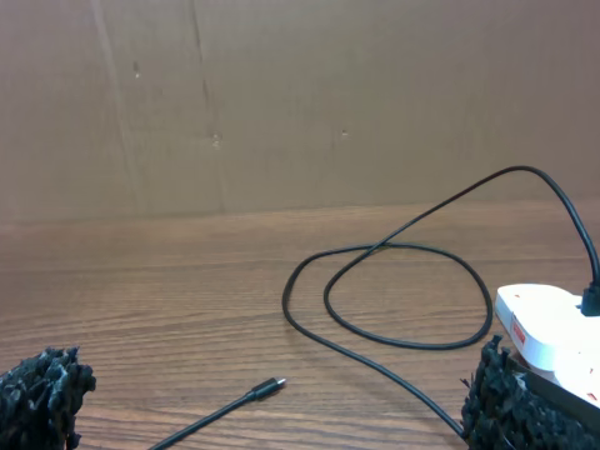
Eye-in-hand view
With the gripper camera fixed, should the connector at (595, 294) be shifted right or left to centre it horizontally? Left
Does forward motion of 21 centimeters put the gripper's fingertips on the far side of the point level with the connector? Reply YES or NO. YES
